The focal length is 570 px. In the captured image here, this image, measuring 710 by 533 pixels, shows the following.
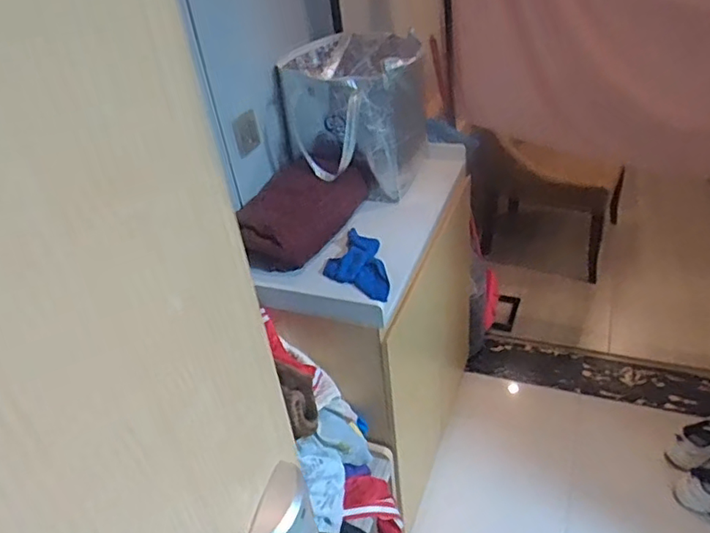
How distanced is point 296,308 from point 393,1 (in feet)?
5.371

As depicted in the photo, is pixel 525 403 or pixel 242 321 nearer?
pixel 242 321

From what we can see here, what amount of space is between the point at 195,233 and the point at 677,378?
2522 mm

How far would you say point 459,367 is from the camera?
2289mm

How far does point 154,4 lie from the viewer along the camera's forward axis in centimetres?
32.0

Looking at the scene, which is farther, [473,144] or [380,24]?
[473,144]

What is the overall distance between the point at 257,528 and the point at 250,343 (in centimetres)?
16.1

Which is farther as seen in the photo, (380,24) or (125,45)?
(380,24)

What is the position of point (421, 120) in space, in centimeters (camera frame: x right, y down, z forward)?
(18.4, -40.5, 158.9)

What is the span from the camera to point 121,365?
302 millimetres

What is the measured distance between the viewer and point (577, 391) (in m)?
2.323

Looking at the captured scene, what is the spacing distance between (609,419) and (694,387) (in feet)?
1.721

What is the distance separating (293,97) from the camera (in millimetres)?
1549

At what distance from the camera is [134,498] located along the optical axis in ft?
1.044

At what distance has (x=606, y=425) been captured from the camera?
2061 millimetres

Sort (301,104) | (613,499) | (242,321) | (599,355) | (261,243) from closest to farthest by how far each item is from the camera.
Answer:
(242,321) < (261,243) < (301,104) < (613,499) < (599,355)

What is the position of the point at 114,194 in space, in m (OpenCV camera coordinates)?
(-0.124, -0.037, 0.297)

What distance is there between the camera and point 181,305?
1.181 ft

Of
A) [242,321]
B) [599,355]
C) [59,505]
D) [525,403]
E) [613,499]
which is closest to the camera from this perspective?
[59,505]

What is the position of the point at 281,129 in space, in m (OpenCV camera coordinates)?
(-0.216, -0.402, 1.691)

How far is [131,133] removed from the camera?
1.009 ft

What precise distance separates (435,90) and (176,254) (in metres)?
2.255

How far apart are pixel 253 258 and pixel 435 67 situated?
4.639 feet
